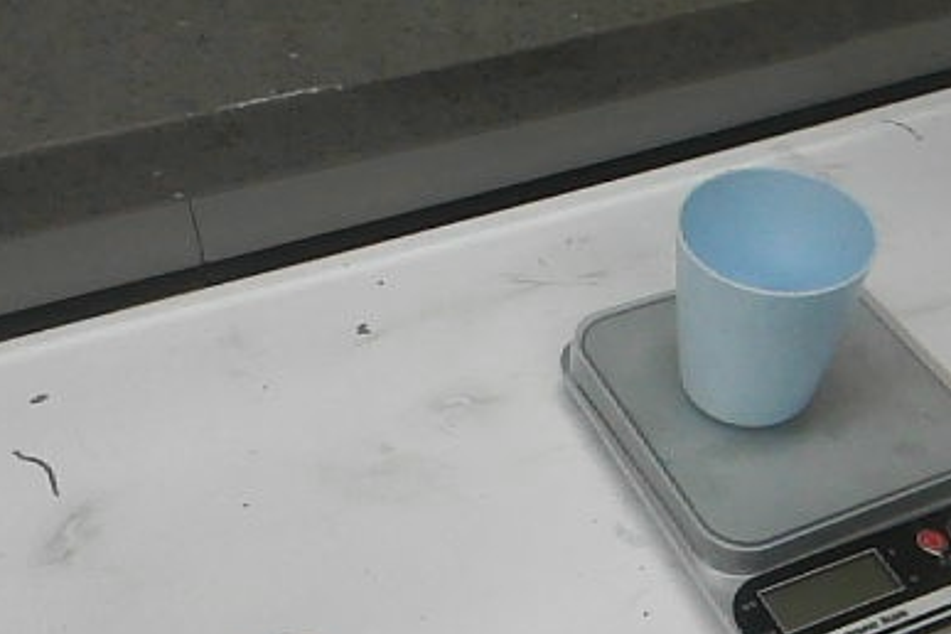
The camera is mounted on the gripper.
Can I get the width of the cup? 6.7 cm.
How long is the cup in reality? 10.0 cm.
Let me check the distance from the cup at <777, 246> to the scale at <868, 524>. 11.6 cm.
